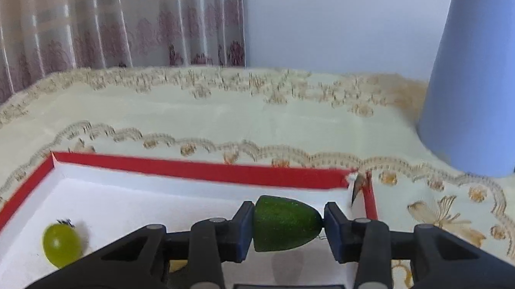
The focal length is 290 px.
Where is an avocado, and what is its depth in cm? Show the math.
Pixel: (284, 229)
Endpoints: (287, 198), (287, 250)
Apparent size = 250 - 198 = 52 px
Physical size ≈ 2.5 cm
Depth = focal length * physical size / apparent size = 290 * 2.5 / 52 = 13.9 cm
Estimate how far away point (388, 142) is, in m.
0.32
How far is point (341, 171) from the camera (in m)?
0.22
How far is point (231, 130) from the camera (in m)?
0.34
